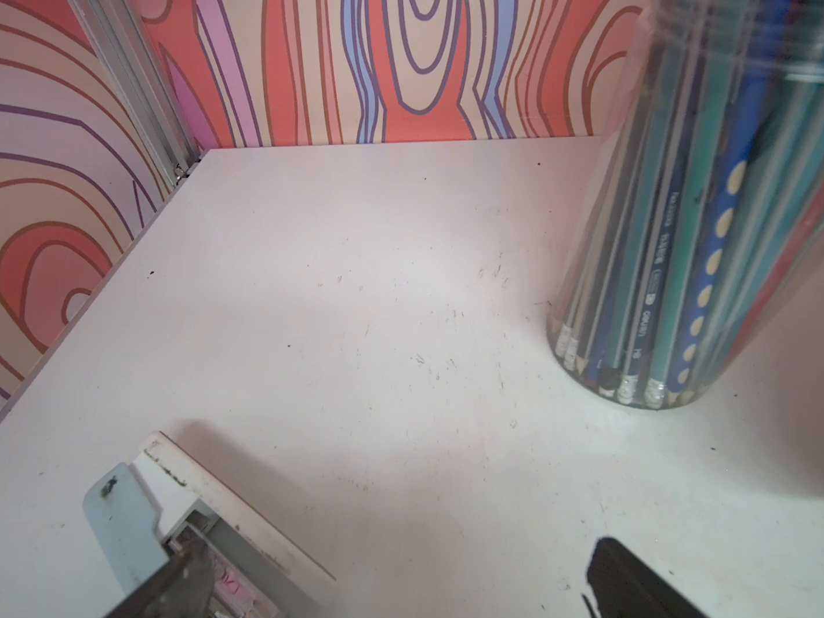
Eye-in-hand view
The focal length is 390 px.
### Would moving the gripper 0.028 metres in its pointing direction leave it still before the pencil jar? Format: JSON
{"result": true}

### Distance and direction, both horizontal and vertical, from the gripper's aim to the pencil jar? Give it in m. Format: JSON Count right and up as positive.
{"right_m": 0.097, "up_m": 0.094}

